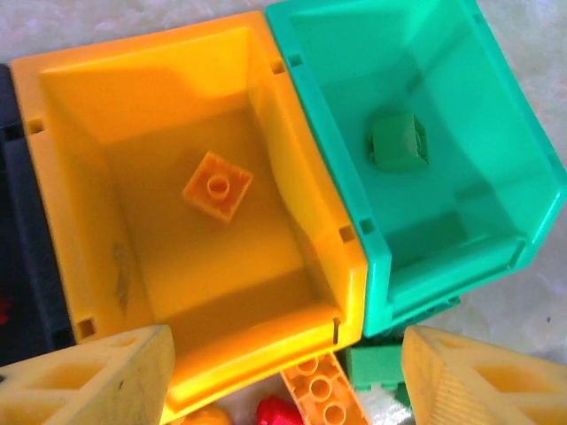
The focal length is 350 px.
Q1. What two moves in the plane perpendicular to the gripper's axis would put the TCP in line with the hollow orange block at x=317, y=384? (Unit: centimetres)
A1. right: 1.7; down: 11.1

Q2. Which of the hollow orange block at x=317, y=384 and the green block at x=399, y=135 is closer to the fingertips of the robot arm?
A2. hollow orange block

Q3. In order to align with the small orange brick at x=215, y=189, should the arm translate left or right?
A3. left

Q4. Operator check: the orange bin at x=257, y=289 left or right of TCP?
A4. left

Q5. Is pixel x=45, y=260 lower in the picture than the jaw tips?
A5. no

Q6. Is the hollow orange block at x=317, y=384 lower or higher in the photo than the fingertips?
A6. lower

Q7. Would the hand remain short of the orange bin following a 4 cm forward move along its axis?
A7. yes

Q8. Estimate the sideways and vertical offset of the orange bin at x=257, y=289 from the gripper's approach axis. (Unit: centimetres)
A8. left: 2.0; down: 7.8

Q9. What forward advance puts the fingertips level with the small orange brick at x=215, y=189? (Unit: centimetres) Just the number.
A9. 12.7

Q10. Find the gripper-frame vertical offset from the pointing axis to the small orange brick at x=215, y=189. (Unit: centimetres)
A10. down: 2.1

